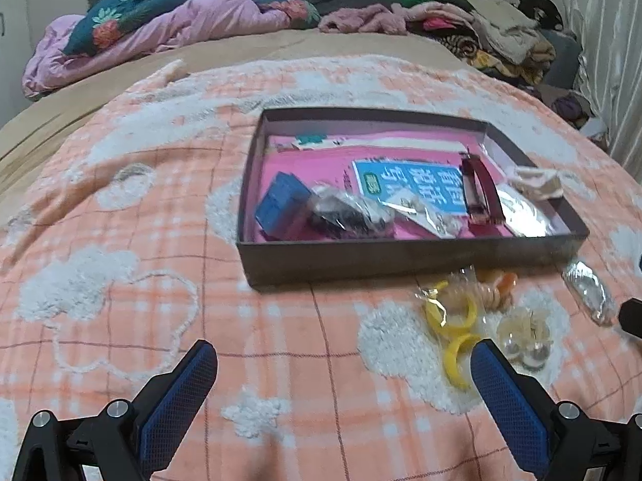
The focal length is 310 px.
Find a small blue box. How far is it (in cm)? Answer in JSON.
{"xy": [282, 202], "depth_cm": 21.6}
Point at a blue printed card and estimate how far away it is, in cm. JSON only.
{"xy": [409, 179], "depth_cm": 30.3}
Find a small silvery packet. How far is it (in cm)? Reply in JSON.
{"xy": [589, 291], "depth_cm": 22.0}
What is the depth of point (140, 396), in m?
0.068
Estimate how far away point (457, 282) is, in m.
0.196
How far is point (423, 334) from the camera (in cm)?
19.9
